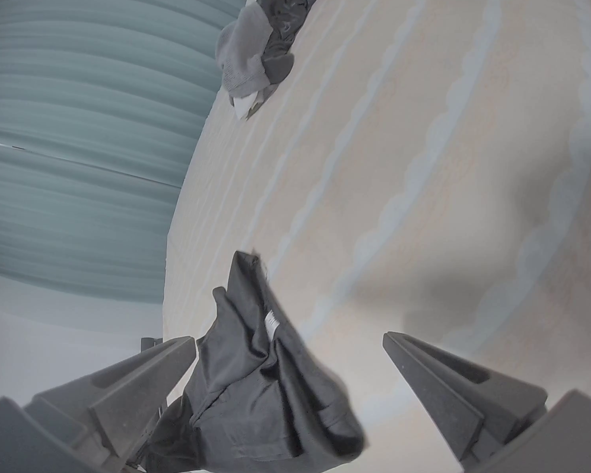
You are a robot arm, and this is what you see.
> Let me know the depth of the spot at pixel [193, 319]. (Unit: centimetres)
Estimated at 42.6 centimetres.
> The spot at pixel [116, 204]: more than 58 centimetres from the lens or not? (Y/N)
Y
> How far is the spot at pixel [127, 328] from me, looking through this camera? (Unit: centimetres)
Approximately 175.3 centimetres.
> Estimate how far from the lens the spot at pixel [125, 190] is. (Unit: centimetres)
Roughly 129.1 centimetres.
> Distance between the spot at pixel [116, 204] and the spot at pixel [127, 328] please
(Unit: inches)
Straight line: 55.9 inches.
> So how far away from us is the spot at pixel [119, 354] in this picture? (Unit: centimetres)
It's 170.4 centimetres away.
